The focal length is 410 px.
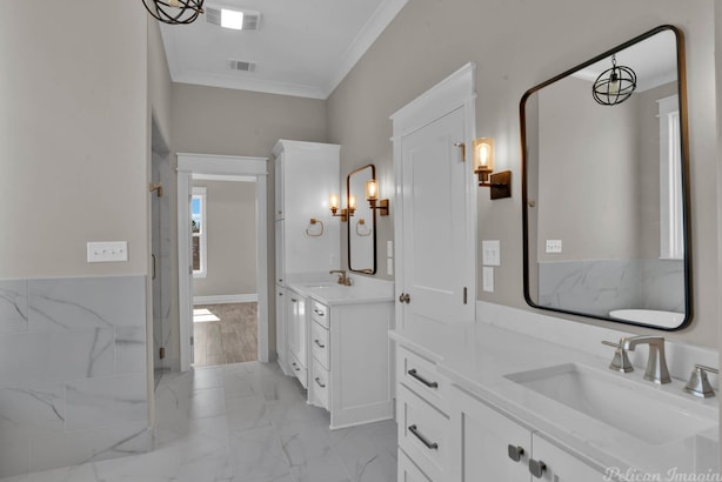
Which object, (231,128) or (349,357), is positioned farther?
(231,128)

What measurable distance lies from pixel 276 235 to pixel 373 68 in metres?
1.95

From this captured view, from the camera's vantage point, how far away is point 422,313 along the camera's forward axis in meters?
2.62

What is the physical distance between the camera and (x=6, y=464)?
2.29m

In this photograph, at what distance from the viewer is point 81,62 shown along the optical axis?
2403 mm

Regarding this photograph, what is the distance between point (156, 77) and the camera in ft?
10.0

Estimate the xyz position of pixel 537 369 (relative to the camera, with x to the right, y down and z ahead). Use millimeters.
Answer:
(540, 393, 1270)

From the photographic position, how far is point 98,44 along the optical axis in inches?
95.7

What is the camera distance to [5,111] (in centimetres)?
229

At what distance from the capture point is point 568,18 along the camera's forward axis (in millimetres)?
1565

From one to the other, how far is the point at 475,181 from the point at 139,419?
95.0 inches

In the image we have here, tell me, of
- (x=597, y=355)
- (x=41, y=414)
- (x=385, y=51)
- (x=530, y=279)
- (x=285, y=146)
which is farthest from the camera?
(x=285, y=146)

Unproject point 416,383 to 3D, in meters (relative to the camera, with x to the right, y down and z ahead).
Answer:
(0.22, 0.56, 1.62)

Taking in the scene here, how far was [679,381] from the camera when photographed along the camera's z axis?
1.14 metres

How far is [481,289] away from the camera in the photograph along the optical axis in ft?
6.73

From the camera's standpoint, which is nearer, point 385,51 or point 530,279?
point 530,279

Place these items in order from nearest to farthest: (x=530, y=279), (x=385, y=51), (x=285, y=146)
(x=530, y=279) → (x=385, y=51) → (x=285, y=146)

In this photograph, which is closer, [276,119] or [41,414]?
[41,414]

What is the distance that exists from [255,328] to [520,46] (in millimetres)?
5212

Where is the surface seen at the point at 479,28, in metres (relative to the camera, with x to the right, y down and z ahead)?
(0.59, -1.07, 2.07)

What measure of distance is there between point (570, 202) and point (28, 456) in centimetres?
310

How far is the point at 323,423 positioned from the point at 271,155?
2.81 m

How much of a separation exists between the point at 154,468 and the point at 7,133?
6.77ft
